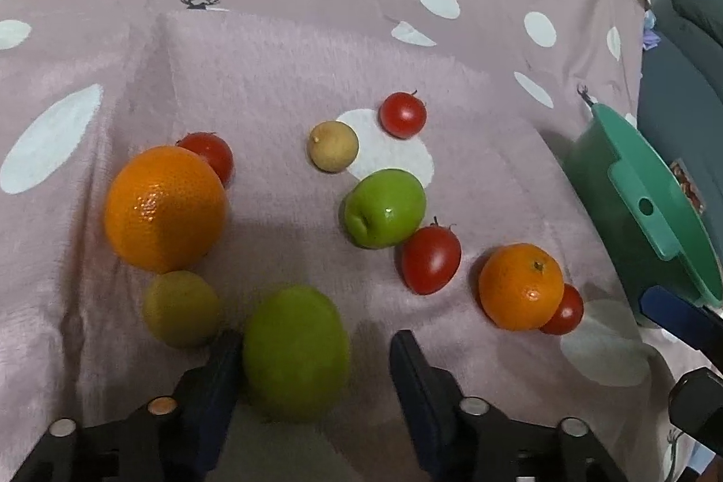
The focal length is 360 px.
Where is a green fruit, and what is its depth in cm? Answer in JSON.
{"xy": [294, 347], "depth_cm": 9.8}
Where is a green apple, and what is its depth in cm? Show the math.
Pixel: (384, 207)
Edges: (364, 179), (405, 239)
Span in the image = √((405 − 364)² + (239 − 179)²) = 73 px
True span ≈ 3.2 cm
Distance = focal length × true span / span in the image = 360 × 3.2 / 73 = 15.8 cm
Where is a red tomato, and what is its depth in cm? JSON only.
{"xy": [403, 113], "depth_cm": 20.6}
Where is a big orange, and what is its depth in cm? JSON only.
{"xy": [166, 202], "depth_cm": 10.5}
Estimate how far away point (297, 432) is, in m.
0.114
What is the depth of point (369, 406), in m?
0.126
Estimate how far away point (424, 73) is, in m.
0.244
